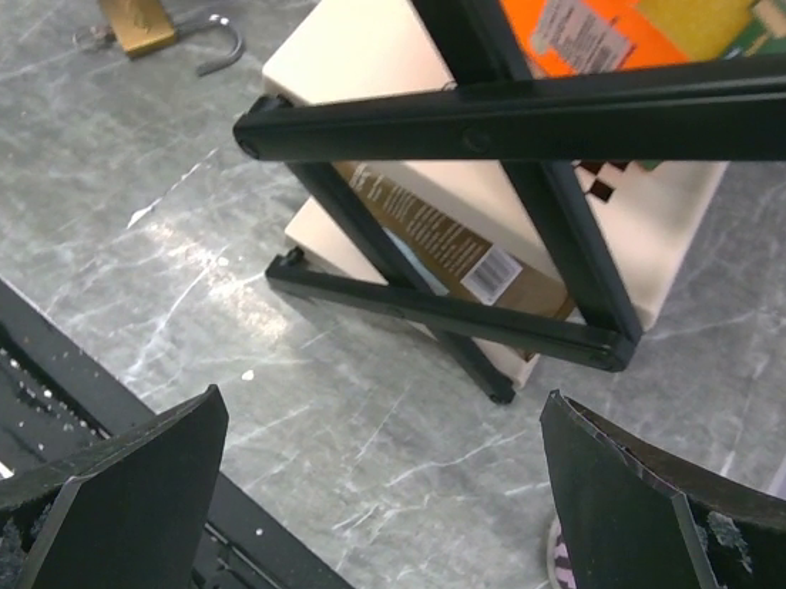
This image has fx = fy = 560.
Operator: Determine how far the end effector tips are from the black folding rack near (476,121).
Robot: approximately 10.6 cm
